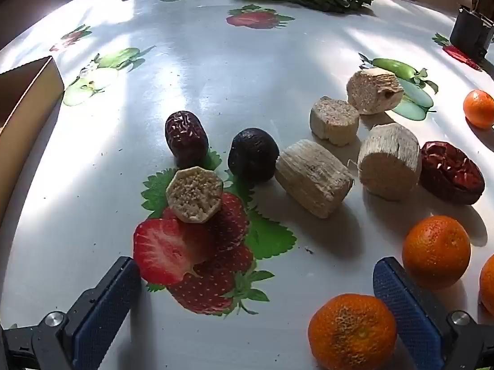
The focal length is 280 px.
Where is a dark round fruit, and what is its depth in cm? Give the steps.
Location: (255, 150)
Edges: (246, 181), (260, 129)
Apparent size = sqrt((260 - 246)^2 + (181 - 129)^2) = 54 px
True size ≈ 2.5 cm
Depth = focal length * true size / apparent size = 280 * 2.5 / 54 = 13.0 cm
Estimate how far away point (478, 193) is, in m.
0.113
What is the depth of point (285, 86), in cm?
18.8
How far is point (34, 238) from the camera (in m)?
0.117
